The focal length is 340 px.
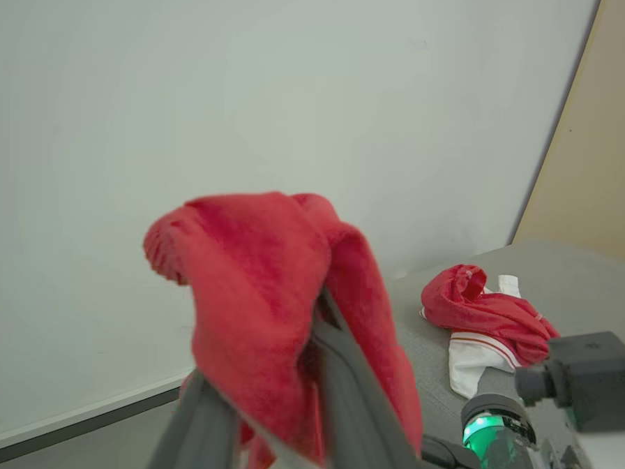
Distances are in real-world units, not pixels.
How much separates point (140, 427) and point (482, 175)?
4.417ft

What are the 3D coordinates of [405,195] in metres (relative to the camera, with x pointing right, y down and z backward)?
(0.277, -0.115, -1.067)

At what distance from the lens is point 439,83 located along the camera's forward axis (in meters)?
0.987

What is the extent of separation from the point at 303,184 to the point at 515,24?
907 mm

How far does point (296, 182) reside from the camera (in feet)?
2.554

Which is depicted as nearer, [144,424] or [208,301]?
[208,301]

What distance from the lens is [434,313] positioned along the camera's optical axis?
22.24 inches

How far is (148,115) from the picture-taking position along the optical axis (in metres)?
0.536

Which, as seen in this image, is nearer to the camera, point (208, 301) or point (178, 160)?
point (208, 301)

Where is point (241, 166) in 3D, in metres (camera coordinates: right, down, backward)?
(-0.142, -0.136, -0.678)

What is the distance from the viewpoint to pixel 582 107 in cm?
140.6

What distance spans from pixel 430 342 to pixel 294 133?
1.587ft

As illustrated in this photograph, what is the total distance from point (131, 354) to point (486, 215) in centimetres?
139.6

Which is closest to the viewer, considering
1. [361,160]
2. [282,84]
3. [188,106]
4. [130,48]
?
[130,48]

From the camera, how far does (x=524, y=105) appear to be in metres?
1.351

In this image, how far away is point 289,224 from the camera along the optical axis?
8.5cm

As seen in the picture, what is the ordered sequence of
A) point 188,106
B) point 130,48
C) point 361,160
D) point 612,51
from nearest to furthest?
point 130,48 < point 188,106 < point 361,160 < point 612,51

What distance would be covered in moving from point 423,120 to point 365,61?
0.286 m

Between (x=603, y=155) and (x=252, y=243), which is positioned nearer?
(x=252, y=243)

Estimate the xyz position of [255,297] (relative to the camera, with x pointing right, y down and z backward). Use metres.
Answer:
(-0.013, 0.015, -0.077)

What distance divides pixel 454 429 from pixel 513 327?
169mm

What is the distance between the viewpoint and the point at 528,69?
1274mm

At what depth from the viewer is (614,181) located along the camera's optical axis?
54.14 inches
